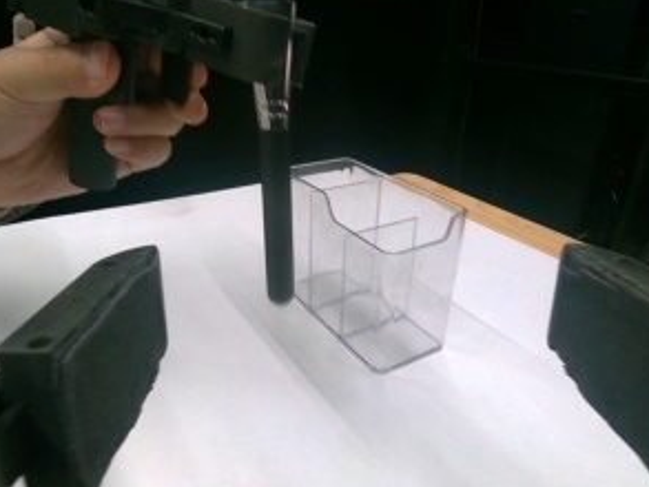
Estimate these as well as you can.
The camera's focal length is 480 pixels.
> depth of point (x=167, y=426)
Roughly 26 centimetres.
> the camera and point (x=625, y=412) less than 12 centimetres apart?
yes
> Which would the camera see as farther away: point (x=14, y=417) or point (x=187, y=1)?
The more distant is point (x=187, y=1).
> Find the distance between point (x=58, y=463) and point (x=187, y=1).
My estimate is 17 centimetres.
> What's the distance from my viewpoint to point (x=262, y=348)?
Point (x=262, y=348) sits about 32 centimetres away.
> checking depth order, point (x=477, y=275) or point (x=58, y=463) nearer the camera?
Point (x=58, y=463) is closest.
